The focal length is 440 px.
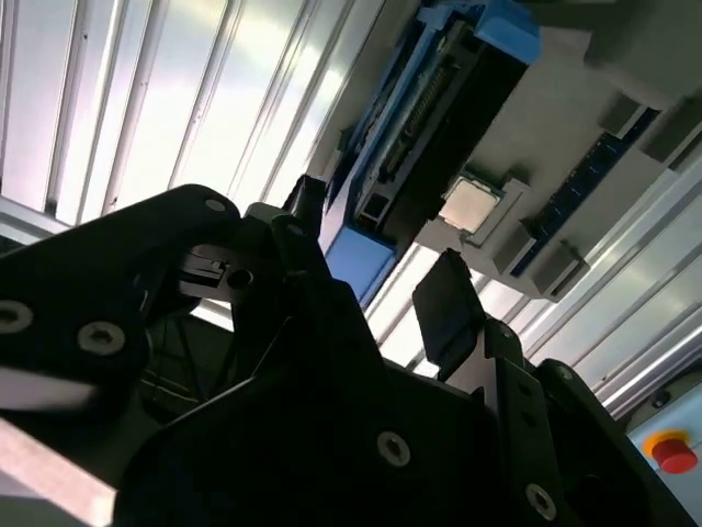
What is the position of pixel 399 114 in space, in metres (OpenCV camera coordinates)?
(0.017, -0.050, 0.149)

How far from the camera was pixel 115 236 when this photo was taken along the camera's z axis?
8.1cm

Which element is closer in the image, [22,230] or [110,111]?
[110,111]

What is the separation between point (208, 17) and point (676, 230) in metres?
0.347

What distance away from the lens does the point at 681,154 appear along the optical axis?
0.838ft

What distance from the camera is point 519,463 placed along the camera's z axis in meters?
0.072

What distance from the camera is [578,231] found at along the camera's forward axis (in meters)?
0.306

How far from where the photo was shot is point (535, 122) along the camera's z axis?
10.58 inches

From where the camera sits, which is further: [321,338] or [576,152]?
[576,152]

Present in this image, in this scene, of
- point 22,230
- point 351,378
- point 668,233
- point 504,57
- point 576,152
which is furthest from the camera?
point 22,230

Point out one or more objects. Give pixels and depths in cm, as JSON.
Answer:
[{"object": "disk", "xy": [439, 110], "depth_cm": 12.7}]

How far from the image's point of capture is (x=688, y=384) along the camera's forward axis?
357mm

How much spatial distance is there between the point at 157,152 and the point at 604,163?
29.2 centimetres

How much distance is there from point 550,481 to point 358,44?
252 mm

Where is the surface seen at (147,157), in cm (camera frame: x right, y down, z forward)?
(-14.1, -7.3, 30.4)

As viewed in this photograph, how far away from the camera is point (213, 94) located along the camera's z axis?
11.00 inches

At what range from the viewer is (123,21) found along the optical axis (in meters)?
0.260

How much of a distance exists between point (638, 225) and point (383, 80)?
21.5 centimetres
